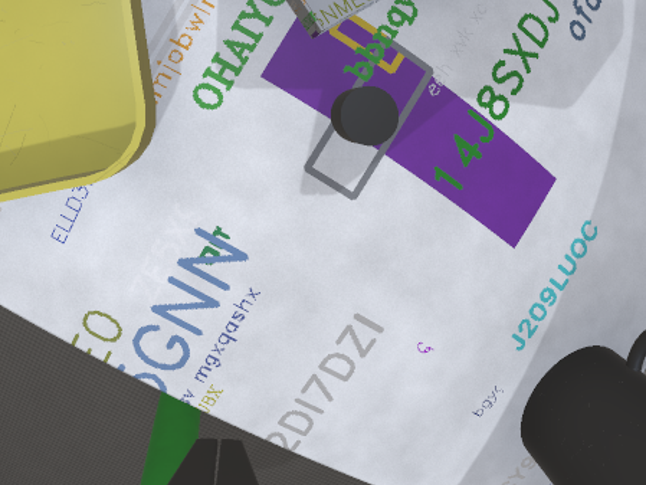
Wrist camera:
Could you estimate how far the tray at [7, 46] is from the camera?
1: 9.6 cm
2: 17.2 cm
2

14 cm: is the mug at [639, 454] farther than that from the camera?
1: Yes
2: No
1

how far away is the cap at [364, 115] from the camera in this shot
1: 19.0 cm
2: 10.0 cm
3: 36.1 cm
1

